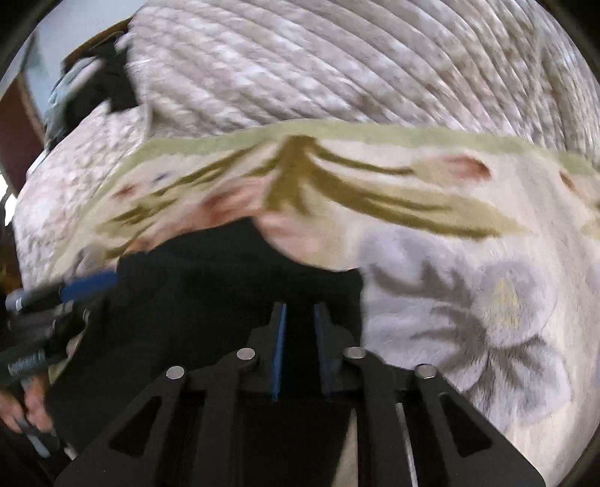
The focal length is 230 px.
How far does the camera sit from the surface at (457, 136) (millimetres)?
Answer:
219 mm
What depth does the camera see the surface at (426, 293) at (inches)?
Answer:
4.7 in
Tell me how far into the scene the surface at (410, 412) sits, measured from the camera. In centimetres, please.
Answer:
5.4 cm
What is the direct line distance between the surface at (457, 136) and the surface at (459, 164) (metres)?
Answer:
0.077 m
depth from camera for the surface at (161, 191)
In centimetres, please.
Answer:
27.1 cm
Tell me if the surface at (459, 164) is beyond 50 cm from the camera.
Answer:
no
